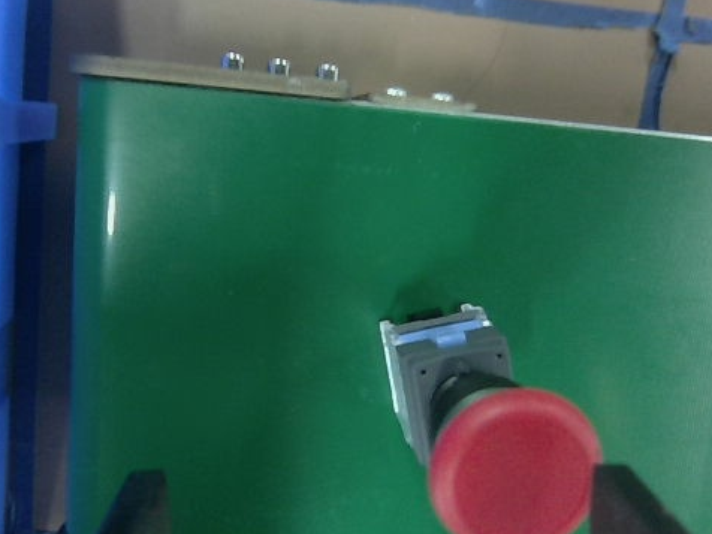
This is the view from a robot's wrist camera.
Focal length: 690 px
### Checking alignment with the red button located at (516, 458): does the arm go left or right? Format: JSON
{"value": "right"}

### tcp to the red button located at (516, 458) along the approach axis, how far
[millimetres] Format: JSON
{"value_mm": 7}

